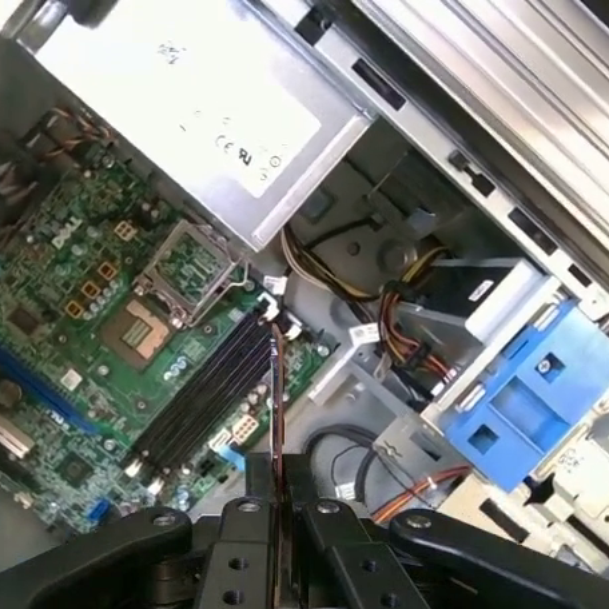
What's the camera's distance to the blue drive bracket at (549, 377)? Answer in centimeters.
Approximately 23.8 cm
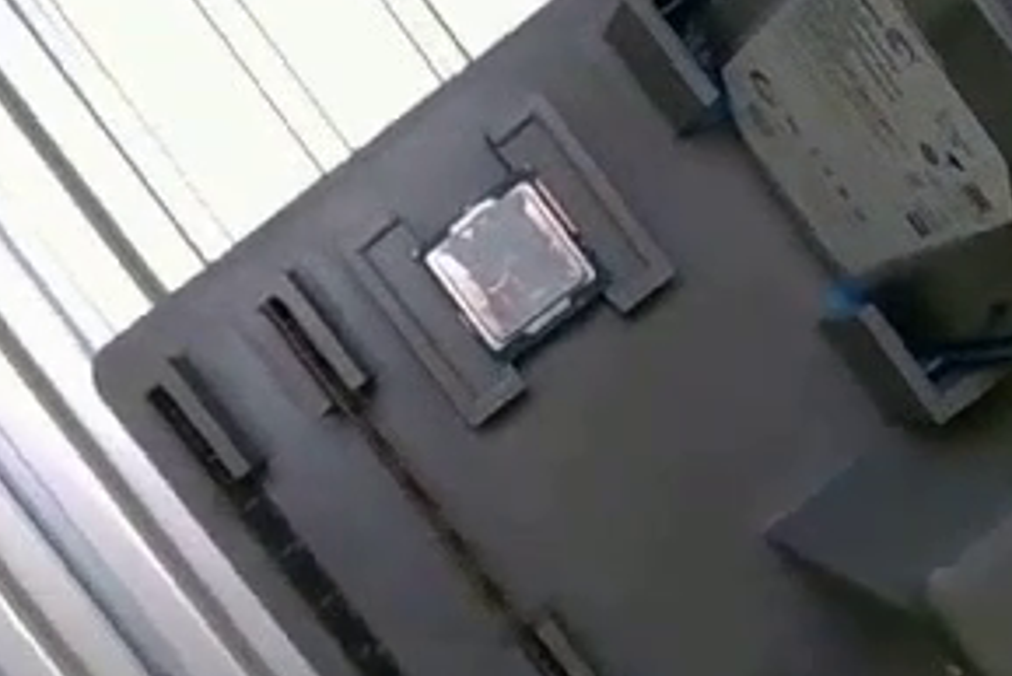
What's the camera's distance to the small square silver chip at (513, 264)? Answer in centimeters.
Approximately 34.5 cm
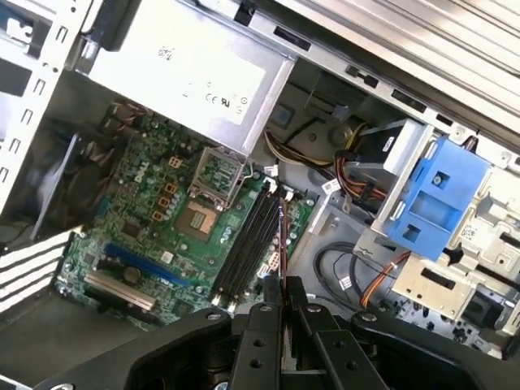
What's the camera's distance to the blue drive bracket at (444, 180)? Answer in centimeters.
Approximately 23.3 cm
